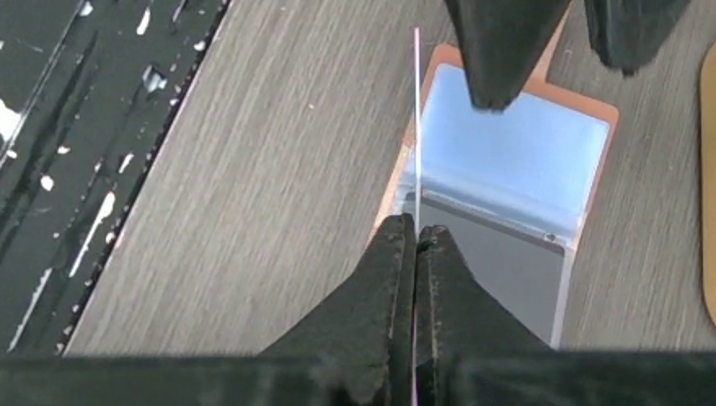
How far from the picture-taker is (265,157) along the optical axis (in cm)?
35.1

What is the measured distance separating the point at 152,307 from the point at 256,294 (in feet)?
0.15

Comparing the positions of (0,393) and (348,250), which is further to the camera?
(348,250)

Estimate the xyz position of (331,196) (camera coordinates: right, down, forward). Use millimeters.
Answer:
(-12, -4, 352)

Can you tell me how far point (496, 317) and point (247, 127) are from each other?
0.895ft

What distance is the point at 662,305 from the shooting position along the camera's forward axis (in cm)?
36.3

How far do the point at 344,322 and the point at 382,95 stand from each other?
0.906 ft

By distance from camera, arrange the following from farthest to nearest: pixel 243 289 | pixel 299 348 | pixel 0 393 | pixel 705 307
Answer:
pixel 705 307 → pixel 243 289 → pixel 299 348 → pixel 0 393

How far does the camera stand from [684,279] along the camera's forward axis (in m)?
0.36

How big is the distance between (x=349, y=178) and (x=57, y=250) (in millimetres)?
137

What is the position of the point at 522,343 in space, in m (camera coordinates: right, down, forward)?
(0.020, 0.017, 0.085)

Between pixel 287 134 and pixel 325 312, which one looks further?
pixel 287 134

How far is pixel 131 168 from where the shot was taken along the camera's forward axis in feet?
1.13

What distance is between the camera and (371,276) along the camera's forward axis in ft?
0.38

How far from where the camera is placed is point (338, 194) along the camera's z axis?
1.156 ft

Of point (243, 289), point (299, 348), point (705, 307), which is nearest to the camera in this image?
point (299, 348)

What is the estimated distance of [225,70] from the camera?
354mm

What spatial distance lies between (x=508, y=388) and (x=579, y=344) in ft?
1.13

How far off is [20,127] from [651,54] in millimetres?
289

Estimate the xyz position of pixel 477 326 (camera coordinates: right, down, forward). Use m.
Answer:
(0.015, 0.016, 0.091)

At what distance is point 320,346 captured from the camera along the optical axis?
86mm

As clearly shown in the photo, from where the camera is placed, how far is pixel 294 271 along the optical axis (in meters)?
0.35

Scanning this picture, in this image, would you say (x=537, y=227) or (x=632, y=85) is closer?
(x=537, y=227)
